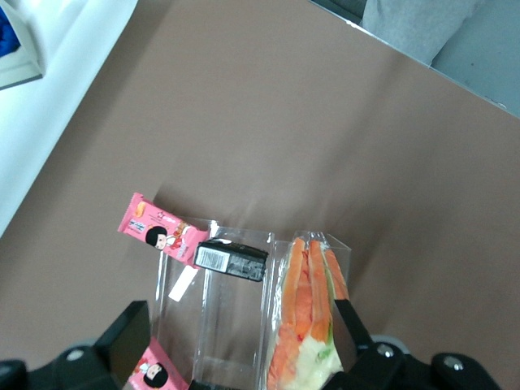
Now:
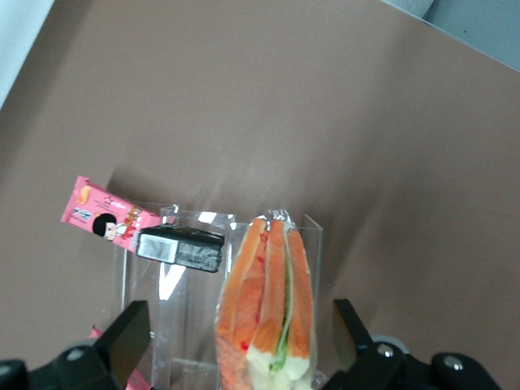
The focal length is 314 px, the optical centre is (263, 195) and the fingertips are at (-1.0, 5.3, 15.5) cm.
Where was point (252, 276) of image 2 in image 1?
[301, 285]
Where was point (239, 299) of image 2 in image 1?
[296, 302]
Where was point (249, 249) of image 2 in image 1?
[295, 264]
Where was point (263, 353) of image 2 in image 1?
[318, 342]
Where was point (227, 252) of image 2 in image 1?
[272, 265]
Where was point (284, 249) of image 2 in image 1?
[323, 264]
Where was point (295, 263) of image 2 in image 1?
[333, 276]
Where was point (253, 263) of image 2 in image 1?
[301, 275]
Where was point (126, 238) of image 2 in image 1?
[174, 248]
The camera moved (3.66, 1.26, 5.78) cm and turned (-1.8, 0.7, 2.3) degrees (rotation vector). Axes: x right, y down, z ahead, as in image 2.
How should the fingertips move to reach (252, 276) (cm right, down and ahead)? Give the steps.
Same point in image 1: (301, 285)
Lens distortion: small
With the camera's turn undone = (301, 285) rotated by (1.8, -0.7, -2.3) degrees = (300, 273)
Shift in x = 300 - 252 = 48 px
Pixels from centre = 300 - 263 = 37 px
Depth = (focal length × move right - pixels from centre × move ahead) / shift = (314 × 3.66 - 37 × 5.78) / 48 = (1149.24 - 213.86) / 48 = 935.38 / 48 = 19.5 cm
Right of the camera = (x - centre x) × depth / focal length = (252 - 263) × 19.5 / 314 = -0.7 cm
Down from the camera = (y - centre y) × depth / focal length = (276 - 195) × 19.5 / 314 = 5.0 cm
From the fingertips = (right, down, depth) - fingertips = (-0.7, 5.0, 19.5) - (-1.0, 5.3, 15.5) = (0.3, -0.3, 4.0) cm
If I closed now, would that point be between the fingertips? no
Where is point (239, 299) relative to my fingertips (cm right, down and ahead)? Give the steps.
Same point in image 1: (296, 302)
Lens distortion: small
With the camera's turn undone = (296, 302) rotated by (1.8, -0.7, -2.3) degrees = (296, 290)
Shift in x = 296 - 239 = 57 px
Pixels from centre = 296 - 263 = 33 px
Depth = (focal length × move right - pixels from centre × move ahead) / shift = (314 × 3.66 - 33 × 5.78) / 57 = (1149.24 - 190.74) / 57 = 958.5 / 57 = 16.8 cm
Right of the camera = (x - centre x) × depth / focal length = (239 - 263) × 16.8 / 314 = -1.3 cm
Down from the camera = (y - centre y) × depth / focal length = (299 - 195) × 16.8 / 314 = 5.6 cm
From the fingertips = (right, down, depth) - fingertips = (-1.3, 5.6, 16.8) - (-1.0, 5.3, 15.5) = (-0.3, 0.3, 1.3) cm
If I closed now, would that point be between the fingertips? maybe
